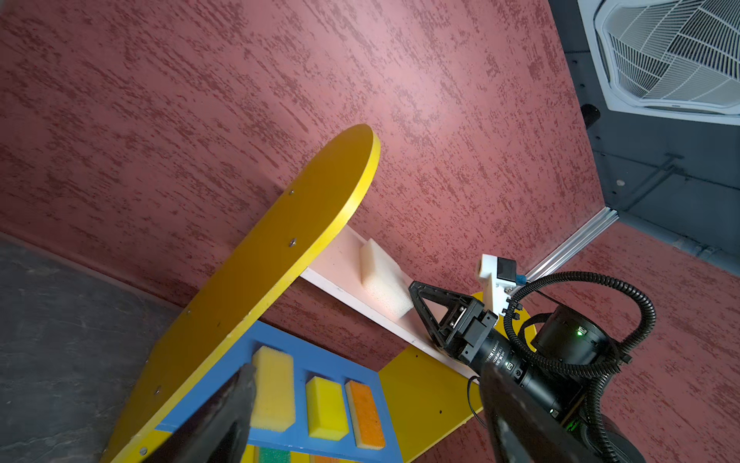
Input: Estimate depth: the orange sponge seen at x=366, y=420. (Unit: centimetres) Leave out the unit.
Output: 53.9
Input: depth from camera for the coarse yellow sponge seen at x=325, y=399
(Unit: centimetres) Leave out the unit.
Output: 47.9
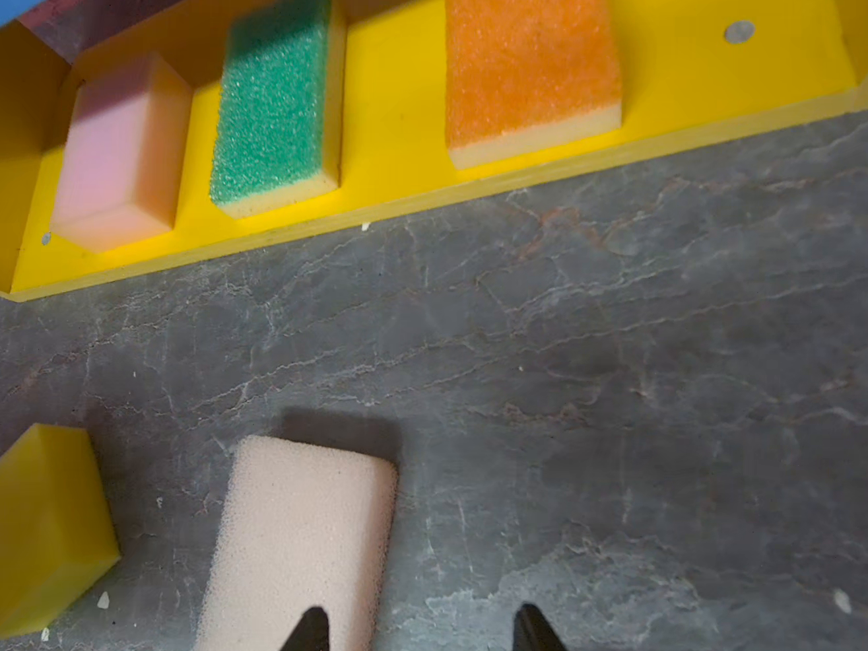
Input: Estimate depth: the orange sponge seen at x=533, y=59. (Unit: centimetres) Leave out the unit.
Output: 18.3
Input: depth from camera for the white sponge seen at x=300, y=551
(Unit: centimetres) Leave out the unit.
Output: 17.8
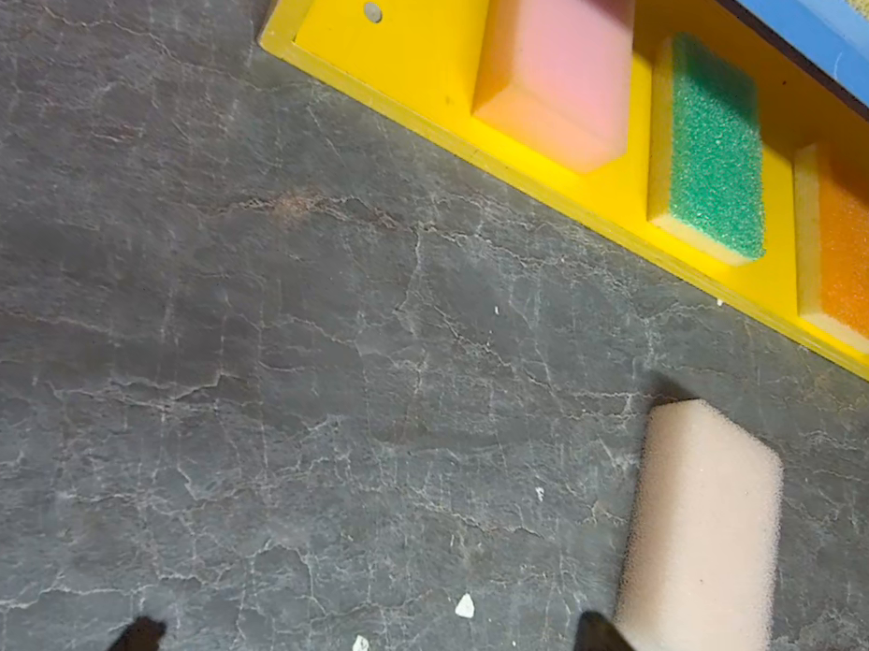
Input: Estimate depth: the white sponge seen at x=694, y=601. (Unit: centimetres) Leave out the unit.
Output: 27.9
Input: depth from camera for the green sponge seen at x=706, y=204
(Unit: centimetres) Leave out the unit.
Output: 34.1
